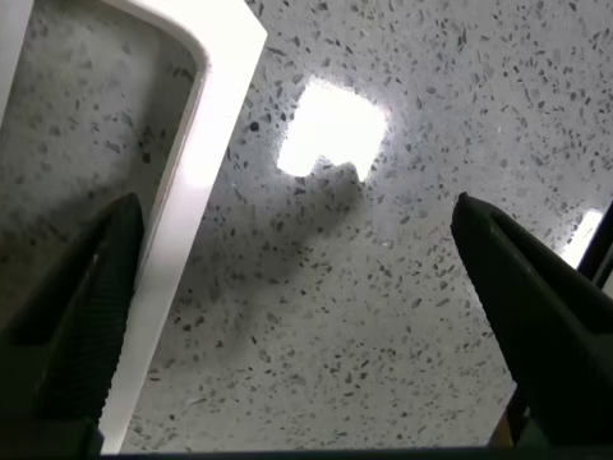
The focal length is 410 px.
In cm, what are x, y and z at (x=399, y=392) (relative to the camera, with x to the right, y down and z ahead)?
(4.2, 7.4, 19.3)

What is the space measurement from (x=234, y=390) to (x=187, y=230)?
88 mm

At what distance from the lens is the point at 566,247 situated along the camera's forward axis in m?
0.201

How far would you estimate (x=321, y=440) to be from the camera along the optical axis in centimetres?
18.5

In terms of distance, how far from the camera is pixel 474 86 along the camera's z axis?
0.161 meters

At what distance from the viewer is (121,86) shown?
120 millimetres

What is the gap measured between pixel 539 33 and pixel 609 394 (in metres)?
0.143

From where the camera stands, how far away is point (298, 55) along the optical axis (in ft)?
0.445

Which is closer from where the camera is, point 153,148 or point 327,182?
point 153,148

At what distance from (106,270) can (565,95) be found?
185mm

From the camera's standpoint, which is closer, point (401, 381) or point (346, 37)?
point (346, 37)

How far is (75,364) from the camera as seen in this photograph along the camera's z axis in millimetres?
73

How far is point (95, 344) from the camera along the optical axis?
0.267 feet

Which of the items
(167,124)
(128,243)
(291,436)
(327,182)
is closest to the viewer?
(128,243)

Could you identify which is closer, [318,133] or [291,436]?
[318,133]

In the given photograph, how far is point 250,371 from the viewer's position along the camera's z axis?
0.163 metres

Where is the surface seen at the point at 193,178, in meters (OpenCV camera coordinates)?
(-0.028, -0.013, 0.100)

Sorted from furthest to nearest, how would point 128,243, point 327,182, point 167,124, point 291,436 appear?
point 291,436 → point 327,182 → point 167,124 → point 128,243

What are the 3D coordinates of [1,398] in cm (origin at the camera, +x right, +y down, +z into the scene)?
(-4.8, 2.6, 6.0)

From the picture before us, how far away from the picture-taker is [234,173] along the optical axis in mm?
139

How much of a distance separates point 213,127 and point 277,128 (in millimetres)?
45

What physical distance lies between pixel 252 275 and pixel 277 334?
1.10 inches

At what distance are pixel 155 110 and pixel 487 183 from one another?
0.132 m
